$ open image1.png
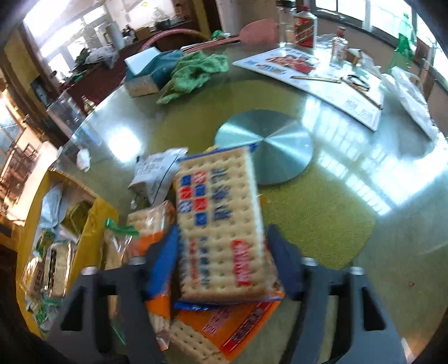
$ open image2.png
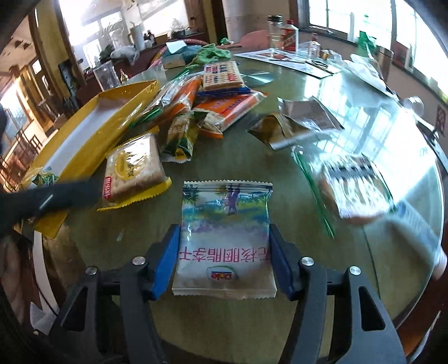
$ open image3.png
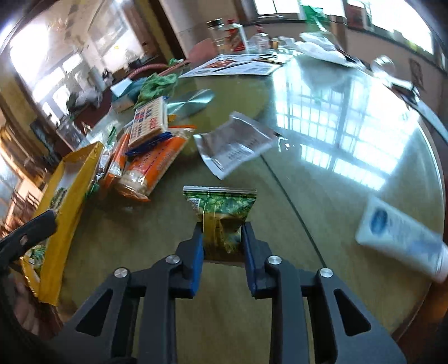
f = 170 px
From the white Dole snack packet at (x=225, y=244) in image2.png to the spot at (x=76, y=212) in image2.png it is 24.6 cm.
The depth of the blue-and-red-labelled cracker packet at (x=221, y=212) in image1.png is 11.0 cm.
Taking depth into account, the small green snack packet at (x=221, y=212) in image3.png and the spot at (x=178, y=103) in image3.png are 31.1 cm apart.
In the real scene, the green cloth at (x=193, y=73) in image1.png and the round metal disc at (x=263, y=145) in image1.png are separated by 20.0 cm, point to point.
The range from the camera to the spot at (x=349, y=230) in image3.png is 12.8 cm.
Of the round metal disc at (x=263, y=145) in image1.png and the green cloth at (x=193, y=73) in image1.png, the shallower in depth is the round metal disc.
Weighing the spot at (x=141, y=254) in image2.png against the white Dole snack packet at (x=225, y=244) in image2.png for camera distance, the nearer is the white Dole snack packet at (x=225, y=244) in image2.png.
